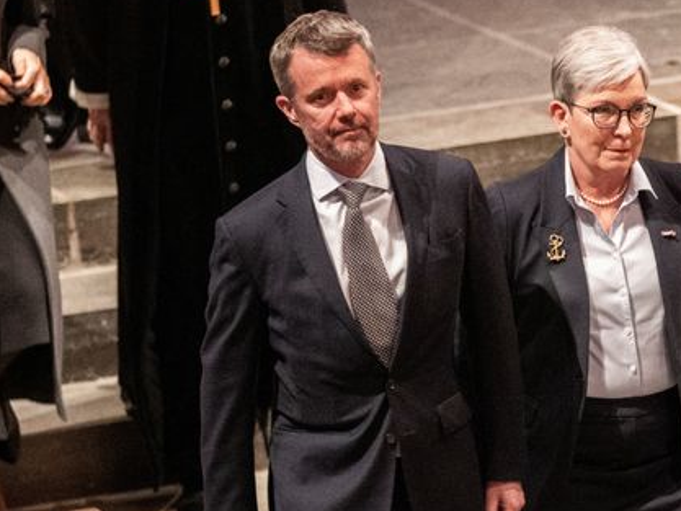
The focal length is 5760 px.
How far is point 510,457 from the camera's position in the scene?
9.73 metres

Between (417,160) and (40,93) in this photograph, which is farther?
(40,93)

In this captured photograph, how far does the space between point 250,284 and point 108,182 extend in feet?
16.0

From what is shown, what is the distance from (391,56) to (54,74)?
2.22 meters

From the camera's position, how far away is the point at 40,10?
11.8 m

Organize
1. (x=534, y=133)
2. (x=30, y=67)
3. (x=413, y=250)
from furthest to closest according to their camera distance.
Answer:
(x=534, y=133) → (x=30, y=67) → (x=413, y=250)

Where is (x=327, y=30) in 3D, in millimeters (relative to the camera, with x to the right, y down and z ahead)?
(-21, -364, 9295)

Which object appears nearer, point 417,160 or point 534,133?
point 417,160

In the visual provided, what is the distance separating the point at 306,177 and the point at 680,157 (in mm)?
5568

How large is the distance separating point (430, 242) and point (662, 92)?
241 inches

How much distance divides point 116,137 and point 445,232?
9.74ft

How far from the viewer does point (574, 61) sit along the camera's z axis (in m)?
9.72

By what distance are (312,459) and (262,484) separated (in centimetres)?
377

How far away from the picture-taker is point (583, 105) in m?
9.72

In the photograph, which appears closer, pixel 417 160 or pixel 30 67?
pixel 417 160

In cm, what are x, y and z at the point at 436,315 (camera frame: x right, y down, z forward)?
(16, 10, 952)

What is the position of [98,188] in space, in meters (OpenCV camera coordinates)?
(-0.60, -0.17, 14.29)

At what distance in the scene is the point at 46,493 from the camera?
1318 cm

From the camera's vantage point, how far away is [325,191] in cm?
951

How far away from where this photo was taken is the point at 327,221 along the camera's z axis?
952cm

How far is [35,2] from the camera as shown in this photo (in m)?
11.8

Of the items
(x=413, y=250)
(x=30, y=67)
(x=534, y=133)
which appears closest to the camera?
(x=413, y=250)

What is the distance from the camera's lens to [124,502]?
1318cm
